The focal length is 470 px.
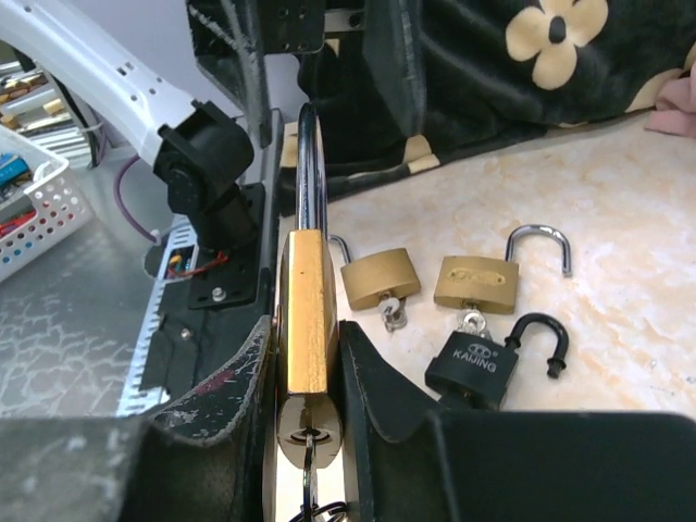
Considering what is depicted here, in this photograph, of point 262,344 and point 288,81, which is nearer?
point 262,344

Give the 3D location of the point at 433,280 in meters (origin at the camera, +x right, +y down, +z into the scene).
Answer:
(0.079, 0.018, 0.442)

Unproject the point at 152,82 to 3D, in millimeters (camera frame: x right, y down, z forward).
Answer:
(-177, -162, 418)

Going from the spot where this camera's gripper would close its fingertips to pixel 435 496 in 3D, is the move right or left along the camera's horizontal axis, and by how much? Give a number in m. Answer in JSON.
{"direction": "right", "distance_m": 0.017}

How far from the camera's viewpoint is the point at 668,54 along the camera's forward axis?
1.664ft

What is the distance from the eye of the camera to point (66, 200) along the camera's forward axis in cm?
57.3

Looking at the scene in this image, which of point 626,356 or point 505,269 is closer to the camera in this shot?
point 626,356

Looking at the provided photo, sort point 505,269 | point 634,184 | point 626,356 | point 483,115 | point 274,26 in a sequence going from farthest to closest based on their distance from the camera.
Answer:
point 483,115 > point 634,184 > point 505,269 > point 626,356 > point 274,26

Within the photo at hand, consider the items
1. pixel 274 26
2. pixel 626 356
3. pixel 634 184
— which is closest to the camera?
pixel 274 26

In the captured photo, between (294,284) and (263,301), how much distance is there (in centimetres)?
35.6

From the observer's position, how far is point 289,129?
65.7cm

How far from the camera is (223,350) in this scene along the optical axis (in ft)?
1.393

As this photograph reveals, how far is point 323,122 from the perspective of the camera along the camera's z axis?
552 mm

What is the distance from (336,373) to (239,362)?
0.072 ft

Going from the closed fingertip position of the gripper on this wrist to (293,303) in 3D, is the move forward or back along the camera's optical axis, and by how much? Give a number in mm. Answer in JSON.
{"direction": "back", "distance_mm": 40}

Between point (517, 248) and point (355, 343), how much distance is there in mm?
370

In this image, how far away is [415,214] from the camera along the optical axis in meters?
0.512

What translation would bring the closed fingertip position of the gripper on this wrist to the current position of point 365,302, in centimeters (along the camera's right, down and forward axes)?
(2.6, 1.6, 27.7)

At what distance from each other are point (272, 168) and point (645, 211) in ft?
1.370

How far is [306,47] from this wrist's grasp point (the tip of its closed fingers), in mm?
141

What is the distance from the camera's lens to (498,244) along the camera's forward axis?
46.0 centimetres

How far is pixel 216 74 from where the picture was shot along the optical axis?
0.663ft

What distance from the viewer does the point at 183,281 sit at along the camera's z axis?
1.628 ft

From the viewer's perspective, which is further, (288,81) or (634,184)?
(288,81)

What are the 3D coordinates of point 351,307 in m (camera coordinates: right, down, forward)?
(0.003, 0.042, 0.428)

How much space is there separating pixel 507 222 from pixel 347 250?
6.44 inches

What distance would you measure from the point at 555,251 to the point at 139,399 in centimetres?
39.5
